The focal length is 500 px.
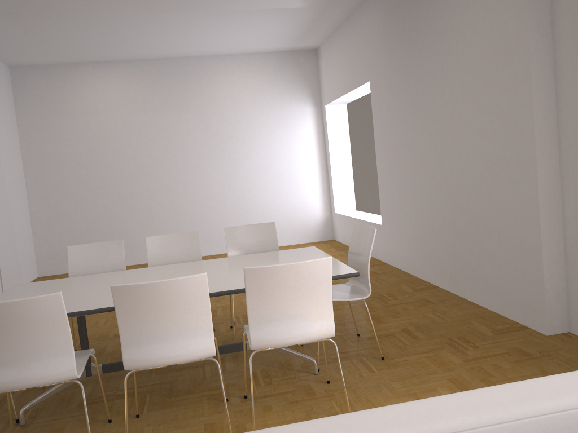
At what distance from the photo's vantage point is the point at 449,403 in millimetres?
1116

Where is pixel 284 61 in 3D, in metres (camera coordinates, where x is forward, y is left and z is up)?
(8.98, 0.08, 2.60)

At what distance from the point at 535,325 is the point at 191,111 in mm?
6611

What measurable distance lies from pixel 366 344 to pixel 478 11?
2.83 metres

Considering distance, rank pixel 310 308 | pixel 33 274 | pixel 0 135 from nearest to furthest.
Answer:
pixel 310 308
pixel 0 135
pixel 33 274

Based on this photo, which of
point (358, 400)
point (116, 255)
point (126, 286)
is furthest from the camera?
point (116, 255)

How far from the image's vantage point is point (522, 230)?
3.83 metres

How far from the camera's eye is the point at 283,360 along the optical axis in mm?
3710

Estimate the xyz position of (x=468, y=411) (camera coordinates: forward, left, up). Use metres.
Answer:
(1.08, -0.39, -0.44)

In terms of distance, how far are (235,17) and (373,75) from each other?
2.02 m

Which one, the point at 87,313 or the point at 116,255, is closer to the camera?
the point at 87,313

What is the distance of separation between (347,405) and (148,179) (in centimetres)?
669

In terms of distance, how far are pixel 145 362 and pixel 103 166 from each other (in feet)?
21.7

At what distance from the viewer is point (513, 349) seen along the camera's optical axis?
3.49 m

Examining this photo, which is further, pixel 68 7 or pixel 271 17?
pixel 271 17

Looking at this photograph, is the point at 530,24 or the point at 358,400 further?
the point at 530,24

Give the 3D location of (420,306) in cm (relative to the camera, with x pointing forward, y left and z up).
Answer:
(469, -123, -95)

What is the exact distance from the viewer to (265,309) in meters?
2.67

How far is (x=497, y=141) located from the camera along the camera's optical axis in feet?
13.2

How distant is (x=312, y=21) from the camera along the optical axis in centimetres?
730

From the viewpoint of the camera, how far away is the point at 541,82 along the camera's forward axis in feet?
11.7

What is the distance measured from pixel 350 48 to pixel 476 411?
6766 mm

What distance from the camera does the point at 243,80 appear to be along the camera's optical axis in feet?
29.1
